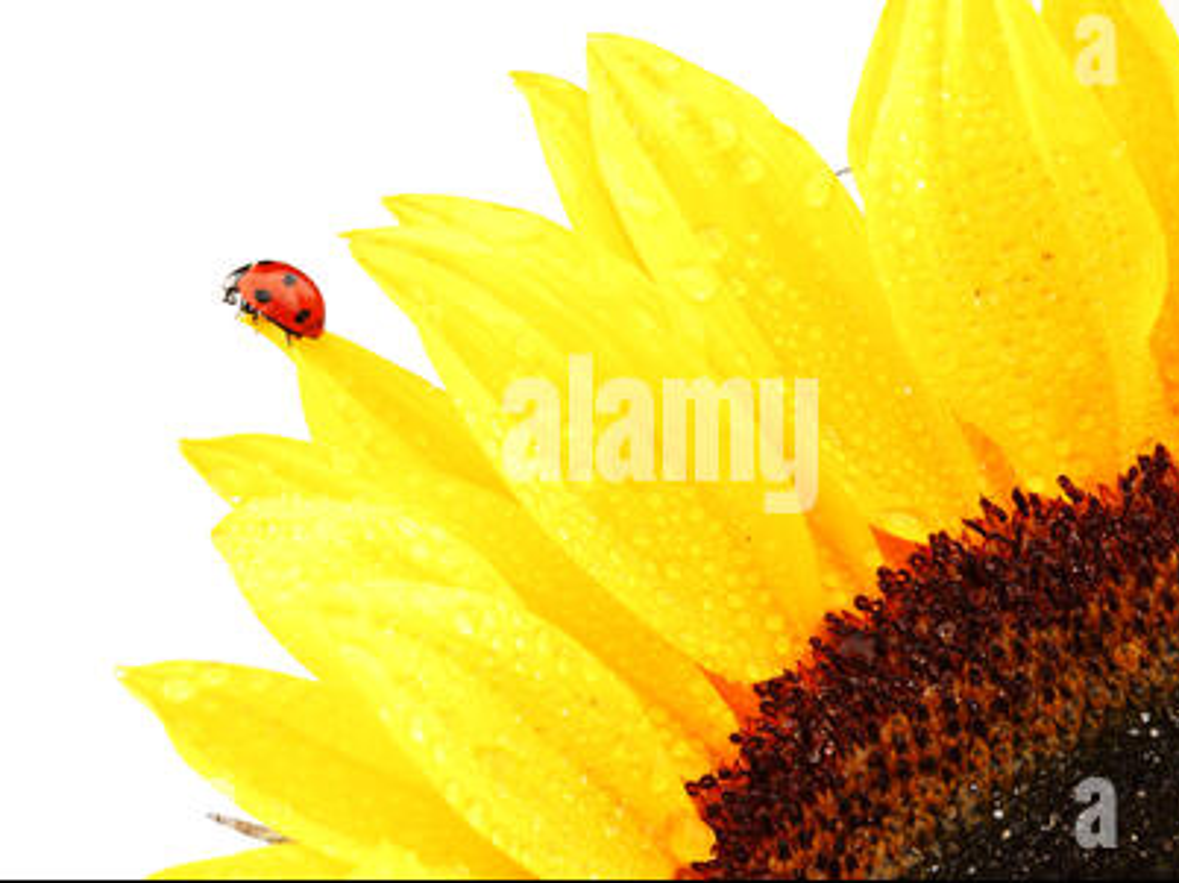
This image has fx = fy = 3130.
1. What distance separates the yellow petal near (x=464, y=558) from the camera? Round it.
19 centimeters.
